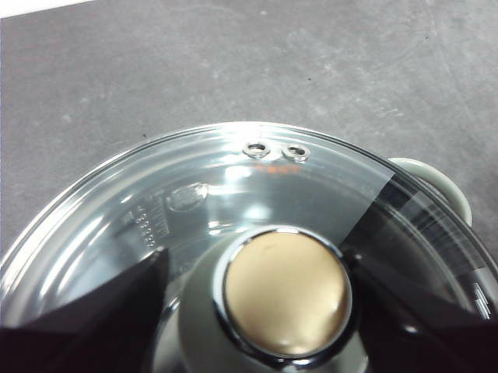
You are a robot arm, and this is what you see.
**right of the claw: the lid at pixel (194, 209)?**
no

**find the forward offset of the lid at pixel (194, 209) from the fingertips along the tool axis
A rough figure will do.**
About 0.08 m along the axis.

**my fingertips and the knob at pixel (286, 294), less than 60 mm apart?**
yes

